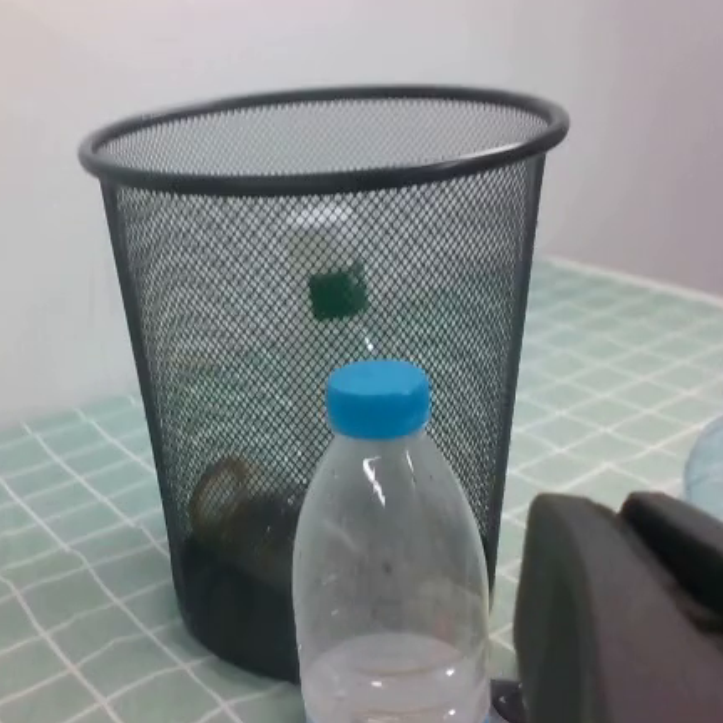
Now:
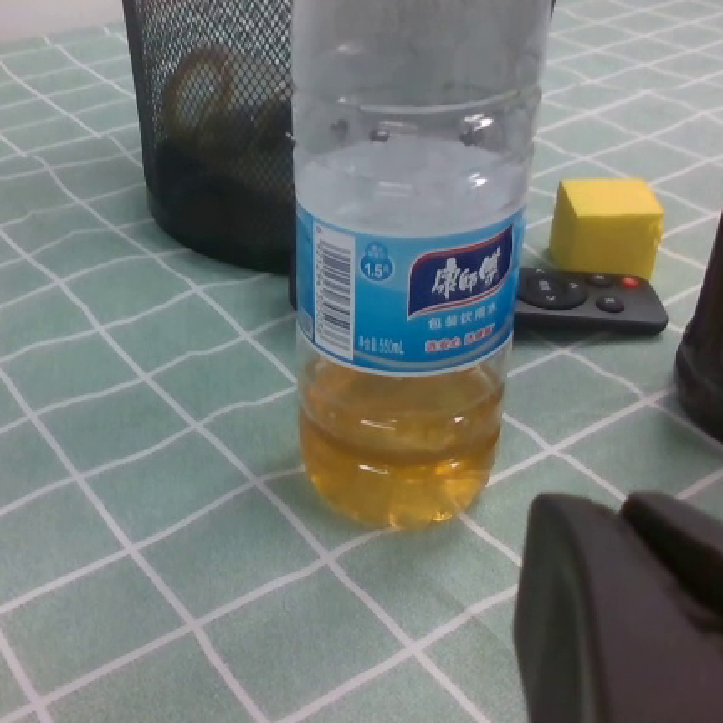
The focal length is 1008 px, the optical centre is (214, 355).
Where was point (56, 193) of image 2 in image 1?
[96, 592]
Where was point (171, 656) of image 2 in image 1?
out of view
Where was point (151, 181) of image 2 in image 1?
[180, 590]
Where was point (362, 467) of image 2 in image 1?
out of view
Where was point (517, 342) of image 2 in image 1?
out of view
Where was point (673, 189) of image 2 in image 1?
hidden
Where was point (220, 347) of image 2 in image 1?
out of view
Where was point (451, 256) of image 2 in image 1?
out of view
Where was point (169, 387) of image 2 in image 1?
out of view
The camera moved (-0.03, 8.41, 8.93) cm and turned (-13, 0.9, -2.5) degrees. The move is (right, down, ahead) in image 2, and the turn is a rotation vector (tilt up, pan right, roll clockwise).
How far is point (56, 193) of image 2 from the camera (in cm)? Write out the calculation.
Match in image 1: (96, 592)
Lens distortion: small
Corrected for the turn = (96, 592) rotated by (13, -0.9, 2.5) degrees = (78, 354)
Disparity in y = 354 − 193 = 161 px
Pixels from centre = 354 − 355 = -1 px
Depth = (focal length × move down − pixels from centre × move ahead) / disparity = (1008 × 8.41 − (-1) × 8.93) / 161 = (8477.28 − (-8.93)) / 161 = 8486.21 / 161 = 52.7 cm
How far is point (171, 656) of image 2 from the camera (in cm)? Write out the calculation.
Match in image 1: out of view, so can't triangulate
Depth by eye ≈ 28.0 cm
